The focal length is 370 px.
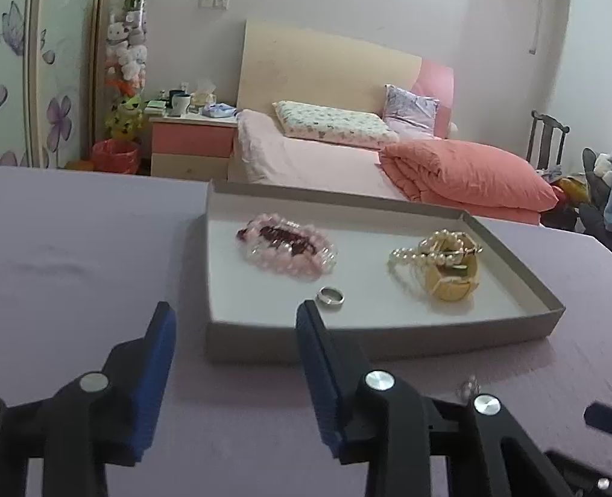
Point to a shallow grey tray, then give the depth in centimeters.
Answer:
[383, 344], 23.4 centimeters

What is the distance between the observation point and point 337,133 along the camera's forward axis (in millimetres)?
1835

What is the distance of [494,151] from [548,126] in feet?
4.598

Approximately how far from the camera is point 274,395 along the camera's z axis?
20.5 centimetres

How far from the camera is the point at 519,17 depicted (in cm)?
221.9

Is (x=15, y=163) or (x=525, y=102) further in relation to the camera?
(x=525, y=102)

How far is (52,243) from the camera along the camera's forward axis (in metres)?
0.265

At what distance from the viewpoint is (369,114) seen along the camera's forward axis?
218.6 centimetres

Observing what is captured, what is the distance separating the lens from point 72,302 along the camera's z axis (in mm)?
219

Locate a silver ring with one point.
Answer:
(330,297)

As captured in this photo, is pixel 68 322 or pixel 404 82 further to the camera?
pixel 404 82

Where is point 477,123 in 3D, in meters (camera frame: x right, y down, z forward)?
(1.402, -0.941, 2.601)

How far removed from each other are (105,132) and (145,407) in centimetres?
224.7

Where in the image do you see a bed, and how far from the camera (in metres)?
[359,166], 1.650 metres

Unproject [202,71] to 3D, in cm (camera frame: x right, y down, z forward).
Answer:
(-58.5, -104.8, 195.1)

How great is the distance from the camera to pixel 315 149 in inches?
67.63

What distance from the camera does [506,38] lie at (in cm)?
229.7

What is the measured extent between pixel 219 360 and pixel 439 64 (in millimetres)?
2628

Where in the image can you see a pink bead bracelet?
(286, 244)

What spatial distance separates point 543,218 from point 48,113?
2881mm

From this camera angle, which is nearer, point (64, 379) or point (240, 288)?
point (64, 379)
